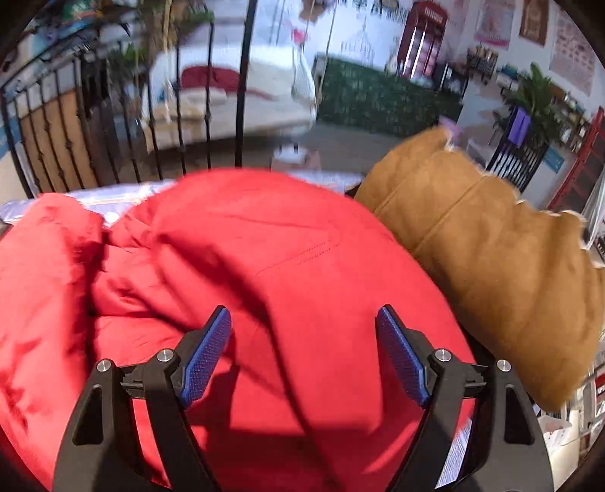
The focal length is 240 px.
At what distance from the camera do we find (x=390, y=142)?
222.3cm

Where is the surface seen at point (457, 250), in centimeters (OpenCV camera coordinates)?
(16.9, 0.4, 21.7)

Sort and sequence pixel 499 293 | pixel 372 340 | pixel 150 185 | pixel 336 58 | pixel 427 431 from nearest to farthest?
pixel 427 431 < pixel 372 340 < pixel 499 293 < pixel 150 185 < pixel 336 58

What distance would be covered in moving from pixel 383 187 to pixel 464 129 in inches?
121.06

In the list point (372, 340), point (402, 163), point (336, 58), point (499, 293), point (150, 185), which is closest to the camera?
point (372, 340)

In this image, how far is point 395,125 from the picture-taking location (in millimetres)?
2264

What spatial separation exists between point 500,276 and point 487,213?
0.082 metres

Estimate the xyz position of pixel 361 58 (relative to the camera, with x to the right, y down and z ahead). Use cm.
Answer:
(67.2, -215.2, 200.9)

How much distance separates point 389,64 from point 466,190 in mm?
2862

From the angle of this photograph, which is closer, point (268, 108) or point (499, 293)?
point (499, 293)

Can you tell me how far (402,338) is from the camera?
0.087 m

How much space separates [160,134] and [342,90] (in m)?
1.732

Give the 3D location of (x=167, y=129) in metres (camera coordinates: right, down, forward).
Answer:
(-0.762, -0.656, 1.051)

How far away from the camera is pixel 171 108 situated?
1032 millimetres

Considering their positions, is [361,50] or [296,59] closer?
[296,59]

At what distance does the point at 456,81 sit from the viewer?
194.9 cm

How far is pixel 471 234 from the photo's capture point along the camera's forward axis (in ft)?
0.696

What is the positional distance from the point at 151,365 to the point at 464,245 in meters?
0.278

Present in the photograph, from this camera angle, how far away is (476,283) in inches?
7.67

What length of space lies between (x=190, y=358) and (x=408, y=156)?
13.71 inches

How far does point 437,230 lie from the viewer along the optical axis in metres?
0.237

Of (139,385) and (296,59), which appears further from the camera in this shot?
(296,59)

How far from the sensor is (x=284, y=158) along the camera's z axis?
108.1cm
